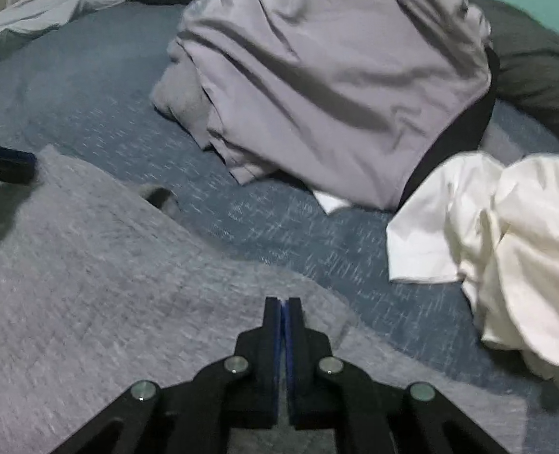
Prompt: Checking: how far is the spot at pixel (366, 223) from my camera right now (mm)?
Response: approximately 223 mm

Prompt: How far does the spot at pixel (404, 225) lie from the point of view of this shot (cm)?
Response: approximately 22.0 cm

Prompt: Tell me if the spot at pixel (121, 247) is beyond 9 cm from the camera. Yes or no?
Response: yes

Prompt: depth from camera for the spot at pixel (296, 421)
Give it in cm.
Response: approximately 6.3 cm

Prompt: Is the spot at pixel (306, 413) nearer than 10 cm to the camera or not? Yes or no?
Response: yes

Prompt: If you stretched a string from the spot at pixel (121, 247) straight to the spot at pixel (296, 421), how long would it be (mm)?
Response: approximately 142 mm

